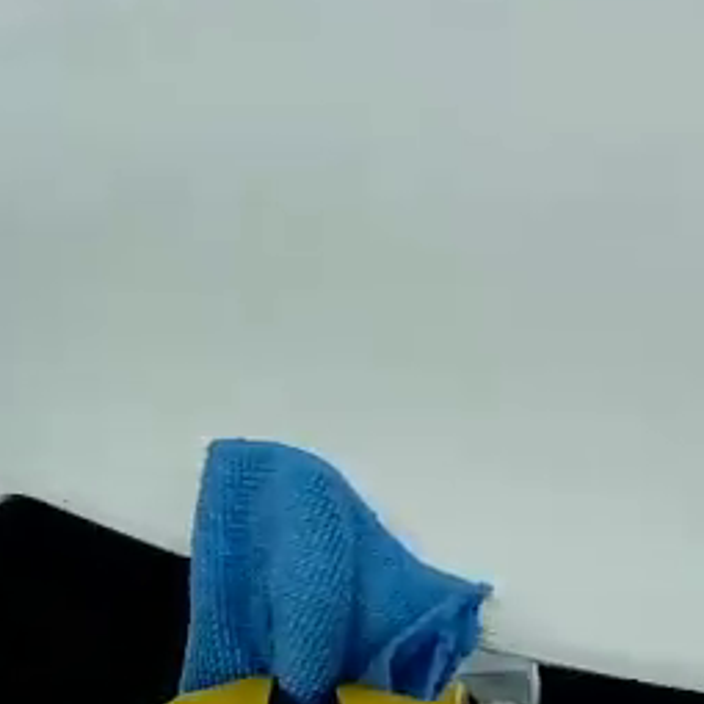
length of the blue cloth = 6.3 cm
range to the blue cloth = 11.0 cm
